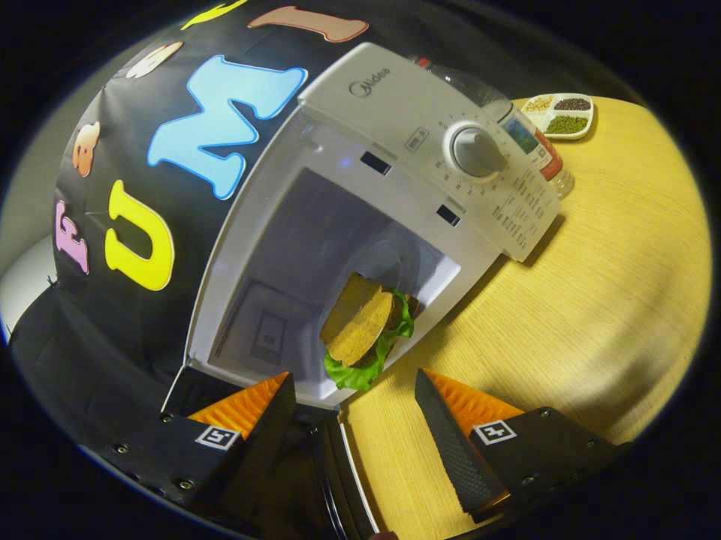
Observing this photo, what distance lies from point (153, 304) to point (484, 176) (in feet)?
2.783

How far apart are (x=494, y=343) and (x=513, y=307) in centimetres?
4.1

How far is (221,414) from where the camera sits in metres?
0.082

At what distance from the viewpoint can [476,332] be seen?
207 millimetres

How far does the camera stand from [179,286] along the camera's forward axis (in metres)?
0.541

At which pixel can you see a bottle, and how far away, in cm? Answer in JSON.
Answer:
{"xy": [542, 154], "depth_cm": 14.8}

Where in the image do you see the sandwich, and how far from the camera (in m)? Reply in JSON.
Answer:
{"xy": [366, 326], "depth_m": 0.204}

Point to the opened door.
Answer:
(340, 465)

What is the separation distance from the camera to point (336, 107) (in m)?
0.104

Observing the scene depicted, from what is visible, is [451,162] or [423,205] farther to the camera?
[423,205]

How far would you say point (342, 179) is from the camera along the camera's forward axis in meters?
0.158

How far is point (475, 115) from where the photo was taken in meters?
0.113

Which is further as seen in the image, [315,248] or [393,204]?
[315,248]

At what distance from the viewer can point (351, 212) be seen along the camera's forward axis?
433 millimetres

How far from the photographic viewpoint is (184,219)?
460 millimetres

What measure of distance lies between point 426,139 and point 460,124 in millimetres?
28

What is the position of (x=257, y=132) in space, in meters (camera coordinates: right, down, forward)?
(-0.199, -0.313, 0.380)

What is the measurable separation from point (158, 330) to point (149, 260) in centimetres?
29.7

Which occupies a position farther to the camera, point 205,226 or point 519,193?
point 205,226

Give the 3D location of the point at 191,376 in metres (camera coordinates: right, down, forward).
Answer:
(-0.187, 0.134, 0.201)

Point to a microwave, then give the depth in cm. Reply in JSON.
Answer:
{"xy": [393, 142], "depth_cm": 12.0}

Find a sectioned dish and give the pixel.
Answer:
(562, 115)
